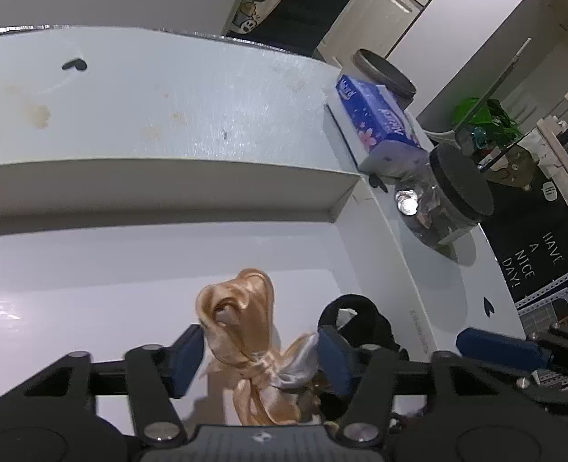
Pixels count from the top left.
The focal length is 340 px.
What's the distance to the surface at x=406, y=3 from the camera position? 1493 mm
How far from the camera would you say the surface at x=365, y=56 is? 447 mm
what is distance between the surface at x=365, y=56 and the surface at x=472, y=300 368 mm
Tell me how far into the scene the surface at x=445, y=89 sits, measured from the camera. 1401 mm
